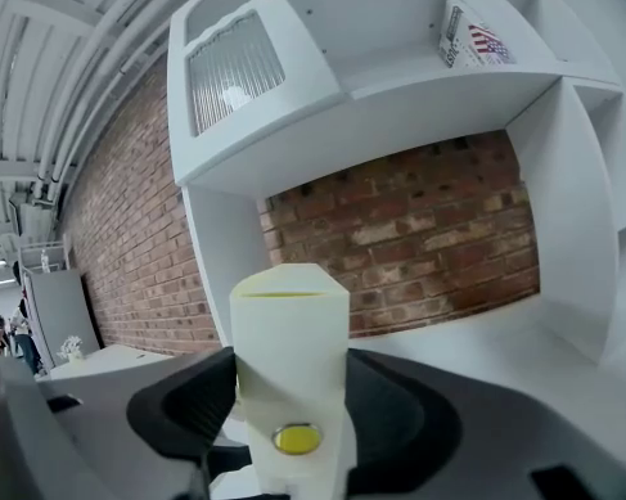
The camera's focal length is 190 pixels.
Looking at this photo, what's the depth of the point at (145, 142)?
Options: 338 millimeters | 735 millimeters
735 millimeters

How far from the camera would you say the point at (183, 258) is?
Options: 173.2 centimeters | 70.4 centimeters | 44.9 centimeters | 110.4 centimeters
70.4 centimeters

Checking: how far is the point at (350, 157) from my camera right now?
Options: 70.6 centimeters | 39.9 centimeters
39.9 centimeters

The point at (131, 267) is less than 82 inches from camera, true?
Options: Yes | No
Yes

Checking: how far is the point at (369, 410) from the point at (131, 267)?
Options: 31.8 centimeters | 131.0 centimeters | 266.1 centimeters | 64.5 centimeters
131.0 centimeters

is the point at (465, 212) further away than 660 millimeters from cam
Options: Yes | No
No

